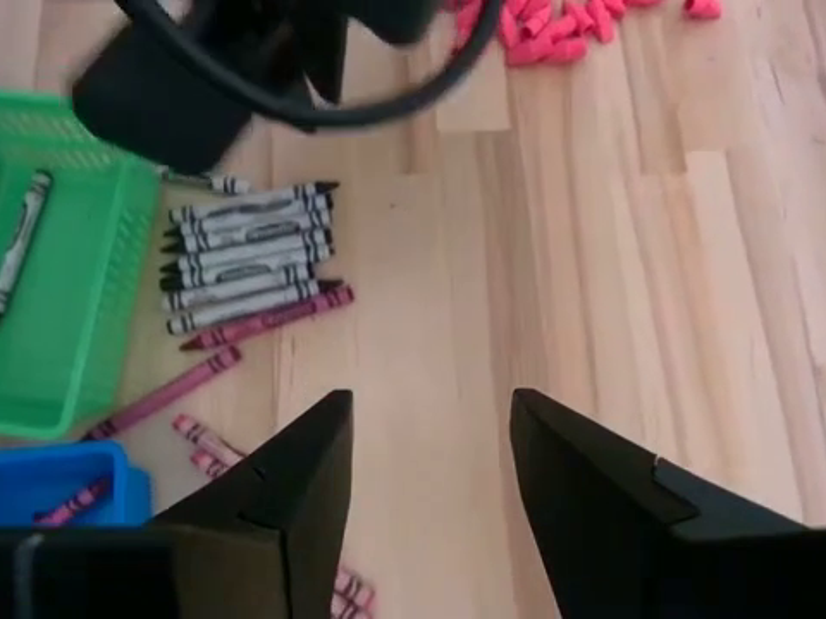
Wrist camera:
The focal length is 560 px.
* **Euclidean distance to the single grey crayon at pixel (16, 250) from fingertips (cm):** 27.3
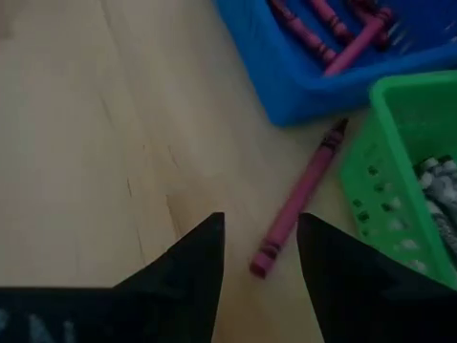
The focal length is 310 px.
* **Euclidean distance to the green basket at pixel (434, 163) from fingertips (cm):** 10.1
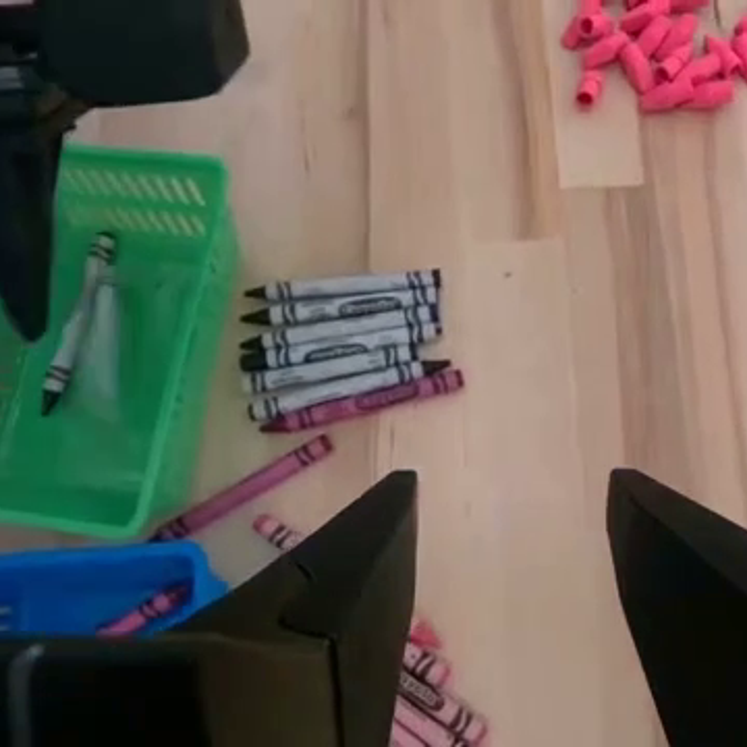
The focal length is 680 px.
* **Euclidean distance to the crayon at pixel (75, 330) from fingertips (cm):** 27.2
